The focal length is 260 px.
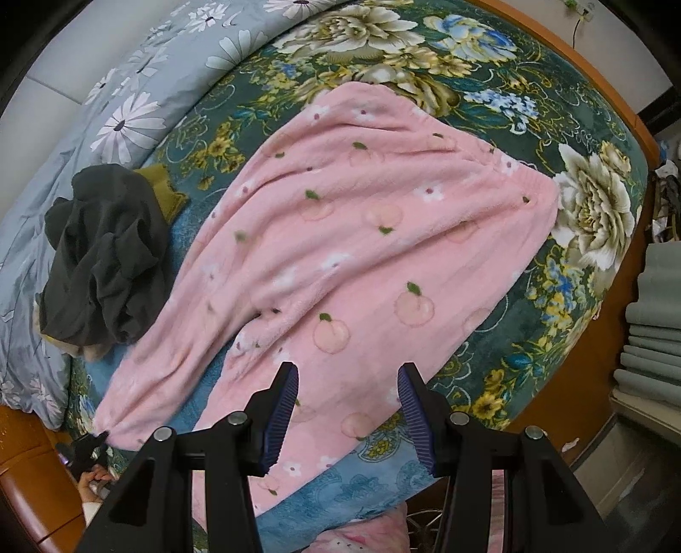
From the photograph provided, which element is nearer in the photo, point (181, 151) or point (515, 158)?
point (515, 158)

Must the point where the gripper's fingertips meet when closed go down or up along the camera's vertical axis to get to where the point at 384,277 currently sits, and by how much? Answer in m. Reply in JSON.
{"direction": "up", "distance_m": 0.057}

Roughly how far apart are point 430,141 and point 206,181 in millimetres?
346

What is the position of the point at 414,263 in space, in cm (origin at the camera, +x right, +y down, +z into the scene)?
(7.4, -3.5, 26.7)

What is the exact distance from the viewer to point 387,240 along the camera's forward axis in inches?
10.41

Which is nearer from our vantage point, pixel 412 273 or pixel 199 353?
pixel 412 273

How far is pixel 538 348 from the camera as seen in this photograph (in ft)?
0.914

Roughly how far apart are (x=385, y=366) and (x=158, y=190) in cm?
45.6

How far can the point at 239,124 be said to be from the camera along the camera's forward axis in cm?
35.2

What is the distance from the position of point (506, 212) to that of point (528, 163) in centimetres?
12.7

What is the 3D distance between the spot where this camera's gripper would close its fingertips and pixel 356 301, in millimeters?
152

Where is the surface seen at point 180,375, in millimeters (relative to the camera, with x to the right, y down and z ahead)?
(-253, 121, 339)

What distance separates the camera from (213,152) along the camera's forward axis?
1.186 feet

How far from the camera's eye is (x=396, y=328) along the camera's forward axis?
26.5cm

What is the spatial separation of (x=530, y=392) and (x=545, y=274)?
6.53 inches

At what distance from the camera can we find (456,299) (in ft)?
0.840

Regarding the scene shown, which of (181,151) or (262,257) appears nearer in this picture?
(262,257)

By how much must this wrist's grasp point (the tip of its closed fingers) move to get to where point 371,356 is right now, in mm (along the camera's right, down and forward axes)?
(29, 26, 141)

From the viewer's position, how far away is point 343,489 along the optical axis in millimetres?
312

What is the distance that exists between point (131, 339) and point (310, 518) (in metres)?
0.427

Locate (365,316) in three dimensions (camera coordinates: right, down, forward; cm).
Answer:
(2.3, 2.0, 27.2)

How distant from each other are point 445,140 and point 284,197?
0.676 feet

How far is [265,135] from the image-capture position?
0.344 m

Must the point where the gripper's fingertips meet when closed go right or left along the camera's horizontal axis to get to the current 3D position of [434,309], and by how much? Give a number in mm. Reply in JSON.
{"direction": "right", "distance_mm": 92}

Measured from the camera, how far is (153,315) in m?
0.334
